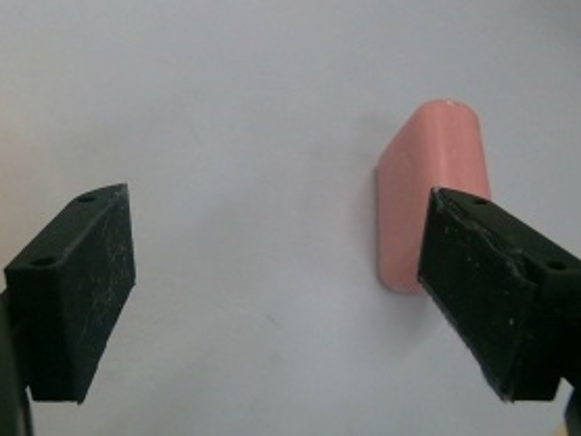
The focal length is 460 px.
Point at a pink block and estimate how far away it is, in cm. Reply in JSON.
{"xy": [431, 157], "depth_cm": 18.9}
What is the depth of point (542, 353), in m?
0.075
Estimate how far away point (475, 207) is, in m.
0.095
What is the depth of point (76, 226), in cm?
8.5
